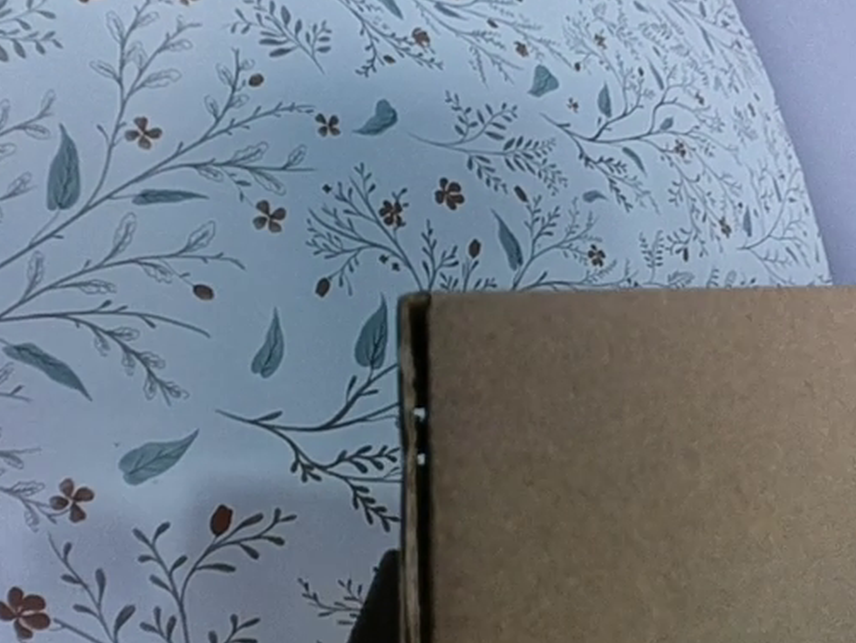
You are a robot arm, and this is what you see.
Compared with the leaf-and-flower patterned cloth @ (x=205, y=115), the plain brown thin cardboard box @ (x=676, y=490) sits to the right in the photo.
Vertical direction of the plain brown thin cardboard box @ (x=676, y=490) from the leaf-and-flower patterned cloth @ (x=205, y=115) in the frame: down
In distance from the camera, the leaf-and-flower patterned cloth @ (x=205, y=115) compared with the plain brown thin cardboard box @ (x=676, y=490) is farther.
